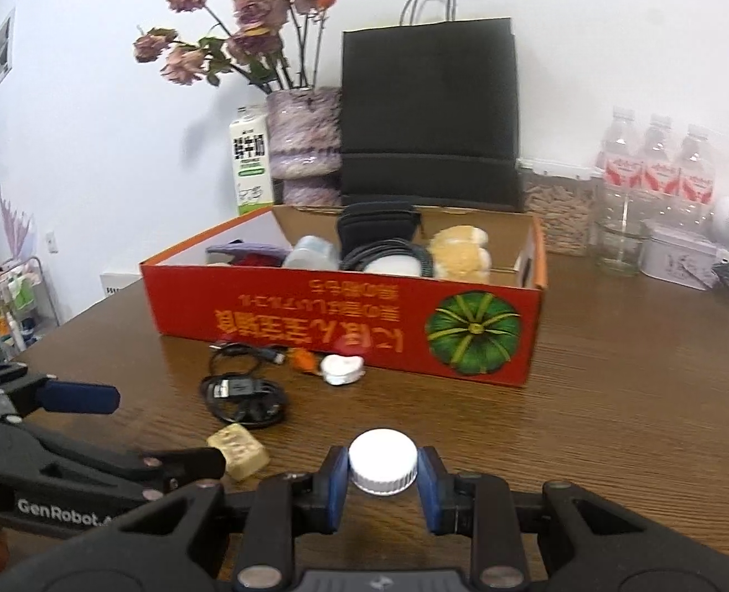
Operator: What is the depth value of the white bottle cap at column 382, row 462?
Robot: 5.5 inches
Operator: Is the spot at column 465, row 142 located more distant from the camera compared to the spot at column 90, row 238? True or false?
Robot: false
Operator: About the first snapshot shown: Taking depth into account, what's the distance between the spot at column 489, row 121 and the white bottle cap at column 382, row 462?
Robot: 19.1 inches
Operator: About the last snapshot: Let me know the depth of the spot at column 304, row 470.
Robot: 7.9 inches
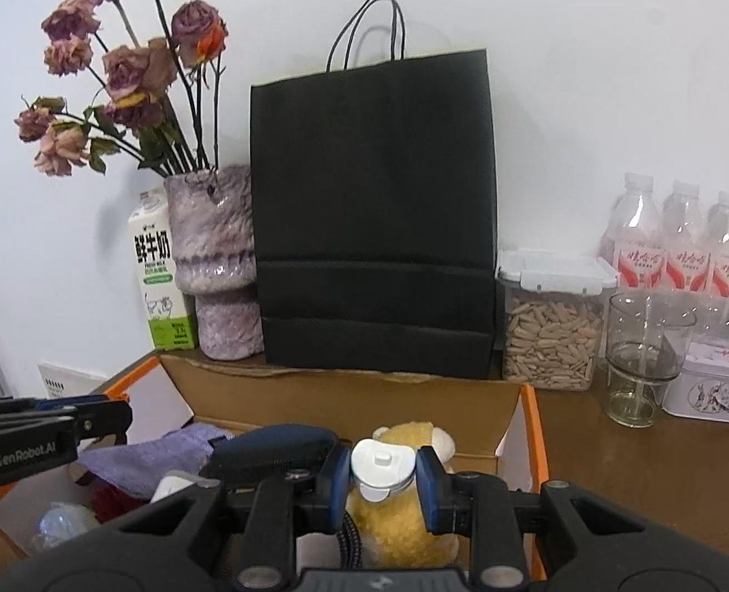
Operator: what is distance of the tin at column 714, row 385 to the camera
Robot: 11.3 inches
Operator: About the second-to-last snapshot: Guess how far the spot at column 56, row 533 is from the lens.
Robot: 3.3 inches
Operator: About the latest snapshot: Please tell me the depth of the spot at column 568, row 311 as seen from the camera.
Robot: 13.9 inches
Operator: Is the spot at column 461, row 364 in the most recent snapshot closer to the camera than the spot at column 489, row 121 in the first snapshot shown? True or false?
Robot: true
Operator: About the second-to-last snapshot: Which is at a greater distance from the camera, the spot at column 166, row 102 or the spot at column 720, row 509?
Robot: the spot at column 166, row 102
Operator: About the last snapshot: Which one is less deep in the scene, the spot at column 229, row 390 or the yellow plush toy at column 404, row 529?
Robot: the yellow plush toy at column 404, row 529
